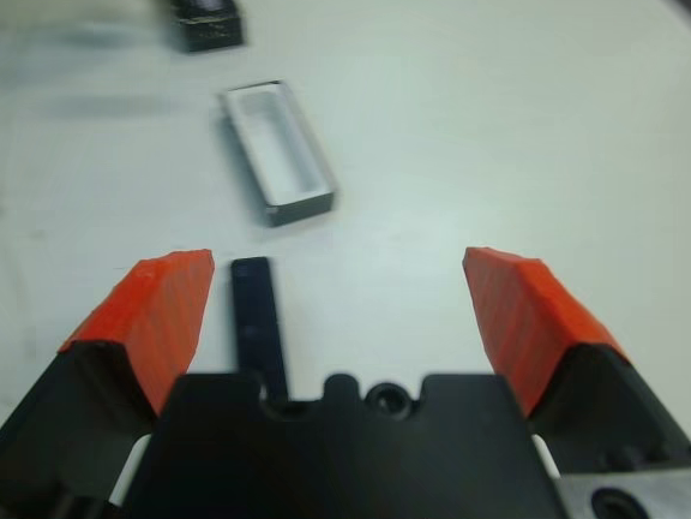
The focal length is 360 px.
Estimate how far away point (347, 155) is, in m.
0.27
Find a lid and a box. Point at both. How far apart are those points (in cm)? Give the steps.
Lid: at (200, 15), depth: about 26.8 cm
Box: at (280, 149), depth: about 26.0 cm
Gap across the image: about 12.2 cm
Depth gap = 26.8 - 26.0 = 0.8 cm
Total distance = sqrt(gap across the image^2 + depth gap^2) = sqrt(12.2^2 + 0.8^2) = 12.2 cm
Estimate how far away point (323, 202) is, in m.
0.24
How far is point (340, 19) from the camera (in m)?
0.32
